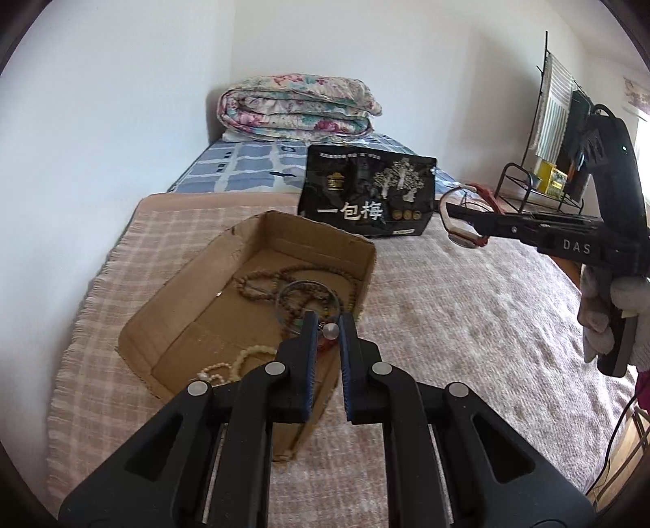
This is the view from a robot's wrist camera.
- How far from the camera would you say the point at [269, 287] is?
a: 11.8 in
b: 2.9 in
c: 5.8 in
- a
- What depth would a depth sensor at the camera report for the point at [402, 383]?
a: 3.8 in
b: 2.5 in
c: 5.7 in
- b
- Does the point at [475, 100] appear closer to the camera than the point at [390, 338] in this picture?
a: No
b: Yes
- a
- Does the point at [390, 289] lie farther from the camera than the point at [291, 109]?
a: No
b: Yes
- a
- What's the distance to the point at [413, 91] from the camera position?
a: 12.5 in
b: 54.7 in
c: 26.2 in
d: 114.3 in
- b
